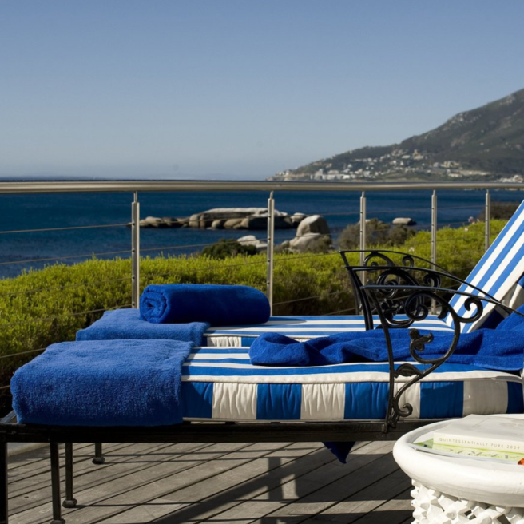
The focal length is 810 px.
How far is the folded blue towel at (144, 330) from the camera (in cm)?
241.2
